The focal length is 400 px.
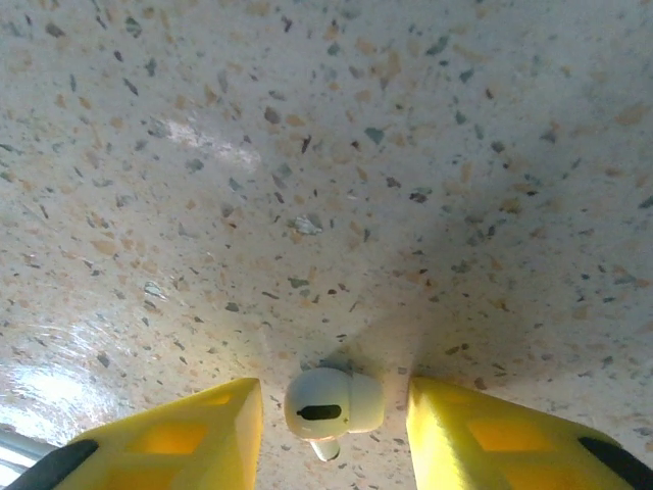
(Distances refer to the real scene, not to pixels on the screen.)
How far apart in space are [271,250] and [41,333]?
77 millimetres

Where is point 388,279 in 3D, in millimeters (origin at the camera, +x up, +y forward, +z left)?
(-6, 76, -11)

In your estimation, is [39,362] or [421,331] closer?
[421,331]

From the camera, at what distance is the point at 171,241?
81mm

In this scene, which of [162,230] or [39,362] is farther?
[39,362]

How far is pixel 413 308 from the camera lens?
79 millimetres

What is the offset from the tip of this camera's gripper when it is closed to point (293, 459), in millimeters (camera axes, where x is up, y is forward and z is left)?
(-28, 25, 12)

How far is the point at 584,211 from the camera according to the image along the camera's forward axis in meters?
0.06

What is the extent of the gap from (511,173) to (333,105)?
2.9cm

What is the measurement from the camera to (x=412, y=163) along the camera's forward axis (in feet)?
0.21

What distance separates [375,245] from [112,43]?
0.177ft

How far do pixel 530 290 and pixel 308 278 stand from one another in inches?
1.61

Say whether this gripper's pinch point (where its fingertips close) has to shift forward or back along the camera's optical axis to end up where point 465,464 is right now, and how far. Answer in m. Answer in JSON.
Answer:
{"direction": "back", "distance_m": 0.036}

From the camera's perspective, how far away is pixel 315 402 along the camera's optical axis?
83 mm

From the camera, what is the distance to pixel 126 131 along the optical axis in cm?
7.0

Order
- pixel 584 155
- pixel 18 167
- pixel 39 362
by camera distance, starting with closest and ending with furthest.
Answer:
pixel 584 155, pixel 18 167, pixel 39 362

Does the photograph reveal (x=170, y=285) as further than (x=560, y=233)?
Yes

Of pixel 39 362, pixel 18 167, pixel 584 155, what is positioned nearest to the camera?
pixel 584 155

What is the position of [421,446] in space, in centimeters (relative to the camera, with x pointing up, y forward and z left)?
(-4.0, 8.0, -1.9)

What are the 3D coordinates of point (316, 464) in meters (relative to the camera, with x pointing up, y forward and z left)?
(-0.063, 0.117, 0.003)

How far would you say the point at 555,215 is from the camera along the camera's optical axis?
0.207 feet

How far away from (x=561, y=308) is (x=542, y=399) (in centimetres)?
2.6

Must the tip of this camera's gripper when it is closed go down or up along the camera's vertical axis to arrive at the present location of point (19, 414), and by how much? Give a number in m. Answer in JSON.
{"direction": "down", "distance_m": 0.023}

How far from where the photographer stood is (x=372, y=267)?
7.5 cm

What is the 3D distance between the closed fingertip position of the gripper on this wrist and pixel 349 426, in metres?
0.008

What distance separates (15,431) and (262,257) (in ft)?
0.45

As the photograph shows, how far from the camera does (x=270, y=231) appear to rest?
75mm
